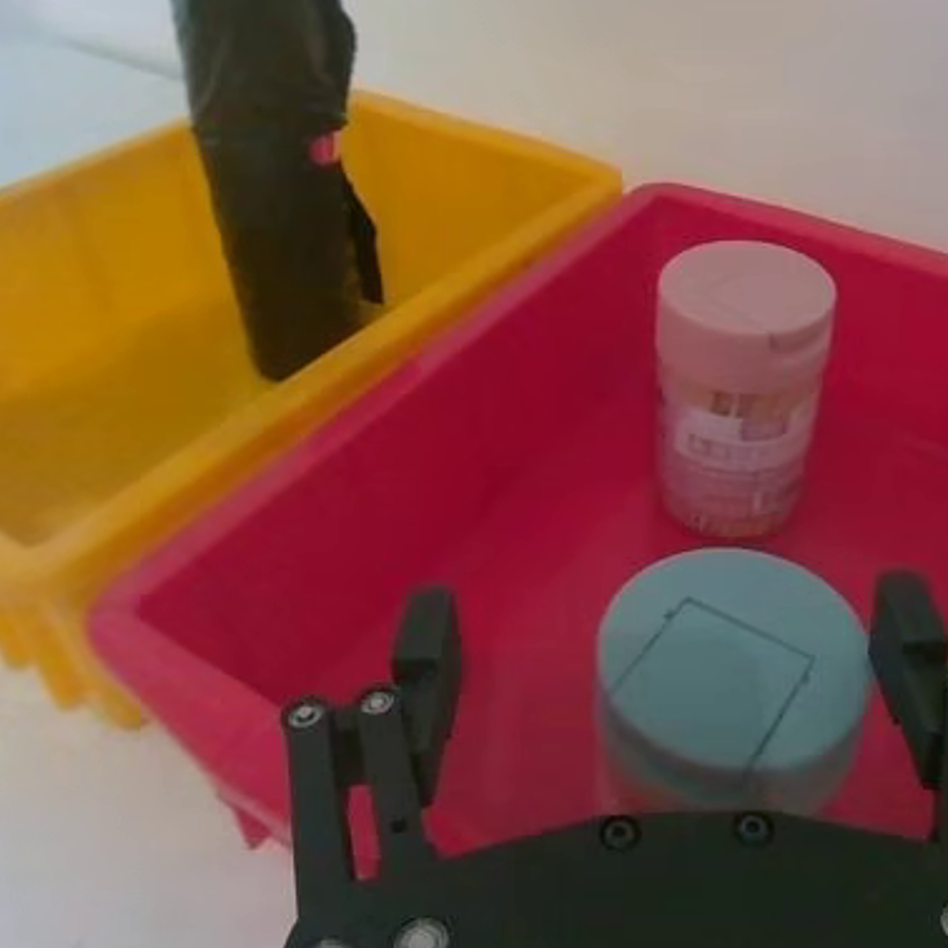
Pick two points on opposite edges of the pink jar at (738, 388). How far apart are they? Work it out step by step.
True size ~ 4.6 cm
Opposite edges: (658, 383), (821, 394)
Apparent size = sqrt((821 - 658)**2 + (394 - 383)**2) = 163 px
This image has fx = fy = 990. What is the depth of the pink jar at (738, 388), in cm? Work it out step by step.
Depth = focal length * true size / apparent size = 990 * 4.6 / 163 = 27.9 cm
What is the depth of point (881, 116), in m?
0.389
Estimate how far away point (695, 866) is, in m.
0.107
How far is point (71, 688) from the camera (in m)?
0.255
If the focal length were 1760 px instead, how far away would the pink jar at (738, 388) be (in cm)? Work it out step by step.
Depth = focal length * true size / apparent size = 1760 * 4.6 / 163 = 49.7 cm
